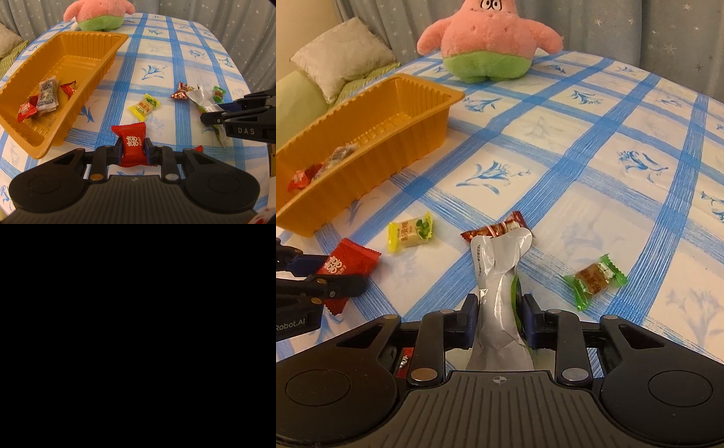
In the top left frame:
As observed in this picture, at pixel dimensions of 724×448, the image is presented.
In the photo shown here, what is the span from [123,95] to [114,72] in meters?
0.067

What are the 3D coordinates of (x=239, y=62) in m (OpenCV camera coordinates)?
(0.756, -0.340, 0.651)

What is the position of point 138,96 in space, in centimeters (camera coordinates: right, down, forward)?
(0.7, -2.2, 22.8)

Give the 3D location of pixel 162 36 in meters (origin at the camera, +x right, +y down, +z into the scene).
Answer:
(0.090, -0.232, 0.360)

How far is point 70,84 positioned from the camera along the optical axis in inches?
8.38

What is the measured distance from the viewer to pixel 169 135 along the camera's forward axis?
187 millimetres

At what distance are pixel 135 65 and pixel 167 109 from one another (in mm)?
129

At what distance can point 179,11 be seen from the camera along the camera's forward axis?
1.747 ft

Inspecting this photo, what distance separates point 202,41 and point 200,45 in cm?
4.0

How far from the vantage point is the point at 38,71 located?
0.775 ft

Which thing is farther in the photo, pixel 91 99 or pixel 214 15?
pixel 214 15

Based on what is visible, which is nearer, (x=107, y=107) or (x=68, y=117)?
(x=68, y=117)

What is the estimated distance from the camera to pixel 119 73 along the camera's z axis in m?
0.261

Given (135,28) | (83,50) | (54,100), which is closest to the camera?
(54,100)

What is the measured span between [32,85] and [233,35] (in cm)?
103.1

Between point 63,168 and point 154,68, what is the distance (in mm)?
258

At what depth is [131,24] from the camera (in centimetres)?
42.1

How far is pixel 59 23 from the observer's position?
49.9cm

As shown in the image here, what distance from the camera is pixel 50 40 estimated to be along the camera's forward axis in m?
0.245

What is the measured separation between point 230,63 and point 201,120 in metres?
0.276

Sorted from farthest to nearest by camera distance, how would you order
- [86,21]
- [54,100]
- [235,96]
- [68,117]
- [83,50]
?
[86,21], [83,50], [235,96], [54,100], [68,117]

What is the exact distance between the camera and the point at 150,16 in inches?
19.53

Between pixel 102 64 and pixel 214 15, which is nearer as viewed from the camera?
pixel 102 64
